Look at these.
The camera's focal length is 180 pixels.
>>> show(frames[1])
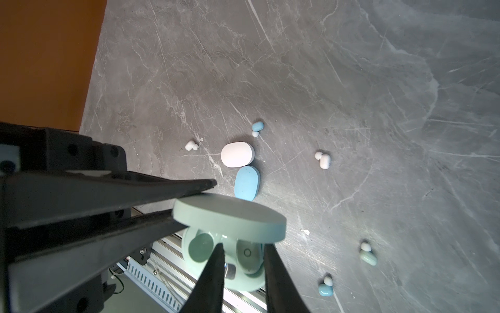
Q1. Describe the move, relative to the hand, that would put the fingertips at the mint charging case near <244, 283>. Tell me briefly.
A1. Travel 0.0 inches left, 0.9 inches down and 0.1 inches back.

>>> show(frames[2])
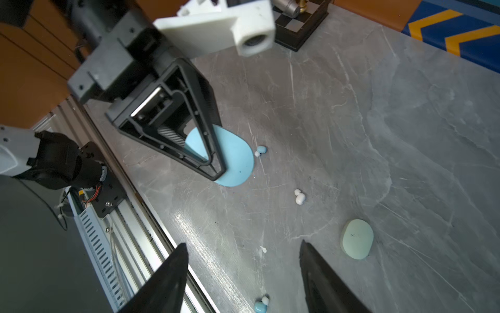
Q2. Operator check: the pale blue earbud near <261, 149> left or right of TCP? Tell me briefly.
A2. My answer: right.

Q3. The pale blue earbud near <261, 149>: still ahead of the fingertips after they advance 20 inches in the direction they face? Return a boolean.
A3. False

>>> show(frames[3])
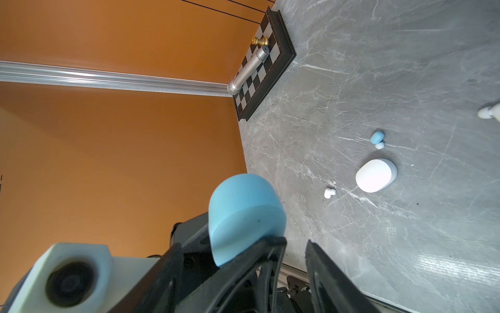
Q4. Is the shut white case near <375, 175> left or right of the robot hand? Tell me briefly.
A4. Right.

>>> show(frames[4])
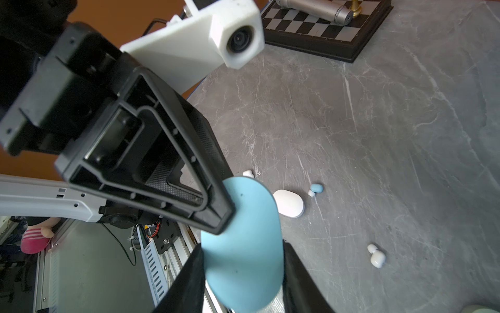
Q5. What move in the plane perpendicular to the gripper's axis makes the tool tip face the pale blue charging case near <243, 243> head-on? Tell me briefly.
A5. Translate 0.0 inches left and 0.7 inches up.

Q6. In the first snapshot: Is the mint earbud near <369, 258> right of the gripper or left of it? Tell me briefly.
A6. Right, as far as I can tell.

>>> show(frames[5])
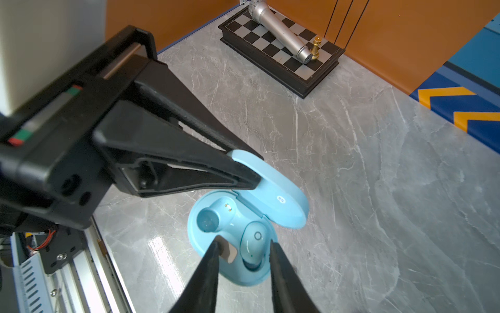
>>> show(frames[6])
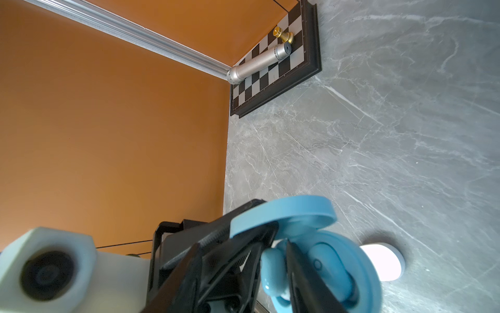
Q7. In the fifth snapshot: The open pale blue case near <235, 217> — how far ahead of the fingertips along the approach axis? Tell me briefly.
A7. It's 0.7 inches.

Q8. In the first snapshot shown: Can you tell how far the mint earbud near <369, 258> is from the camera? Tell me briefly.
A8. Approximately 9.7 inches.

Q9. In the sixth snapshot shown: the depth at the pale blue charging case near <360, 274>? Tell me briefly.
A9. I'd estimate 2.8 inches.

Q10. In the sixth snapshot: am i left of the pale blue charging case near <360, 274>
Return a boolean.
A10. True

